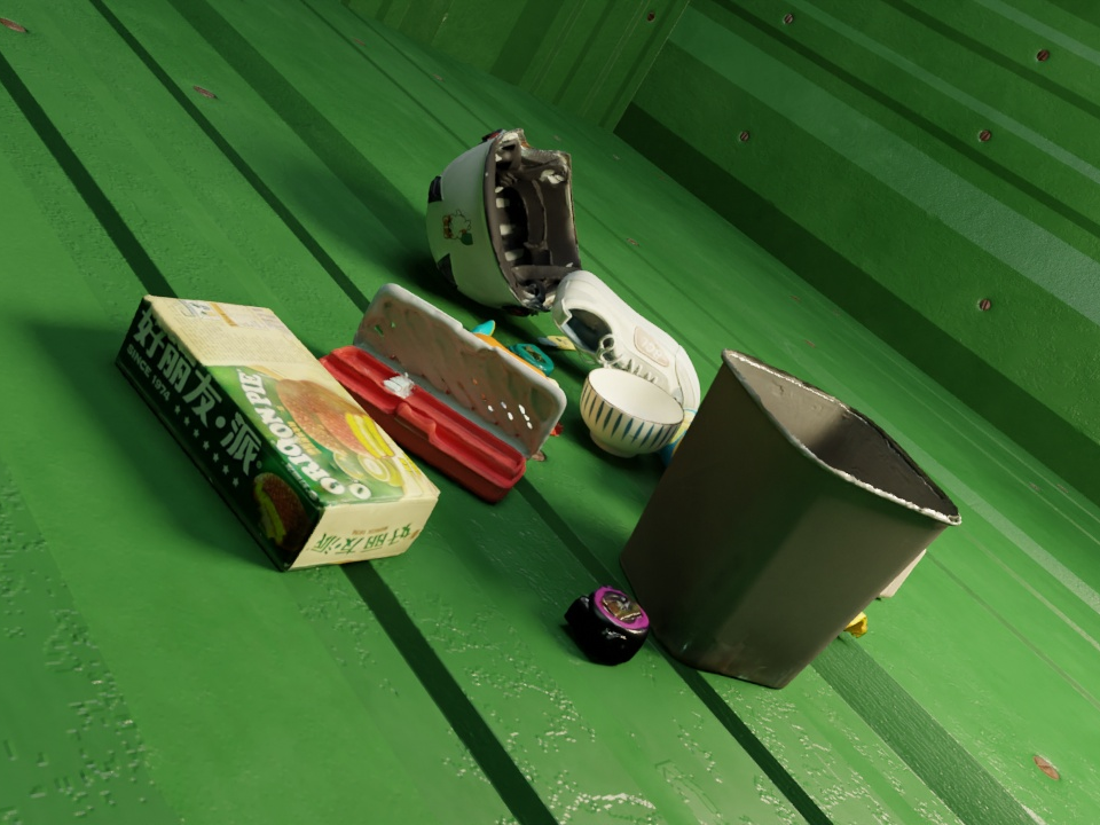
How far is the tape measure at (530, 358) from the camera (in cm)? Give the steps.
Edge pixels: (507, 346), (550, 375)
Real size: about 6.0 cm
Size in pixels = sqrt((550 - 507)^2 + (375 - 346)^2) = 52 px
Focal length: about 1050 px
Distance from the camera = focal length * real size / size in pixels = 1050 * 6.0 / 52 = 121.2 cm
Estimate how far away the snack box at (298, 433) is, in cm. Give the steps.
Edge pixels: (142, 298), (388, 558)
Real size: about 25.7 cm
Size in pixels = sqrt((388 - 142)^2 + (558 - 298)^2) = 358 px
Distance from the camera = focal length * real size / size in pixels = 1050 * 25.7 / 358 = 75.4 cm
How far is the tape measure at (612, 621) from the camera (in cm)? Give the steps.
Edge pixels: (581, 595), (634, 656)
Real size: about 6.2 cm
Size in pixels = sqrt((634 - 581)^2 + (656 - 595)^2) = 81 px
Distance from the camera = focal length * real size / size in pixels = 1050 * 6.2 / 81 = 80.4 cm
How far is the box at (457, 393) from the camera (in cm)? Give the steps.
Edge pixels: (356, 334), (539, 453)
Real size: about 19.2 cm
Size in pixels = sqrt((539 - 356)^2 + (453 - 334)^2) = 218 px
Distance from the camera = focal length * real size / size in pixels = 1050 * 19.2 / 218 = 92.5 cm
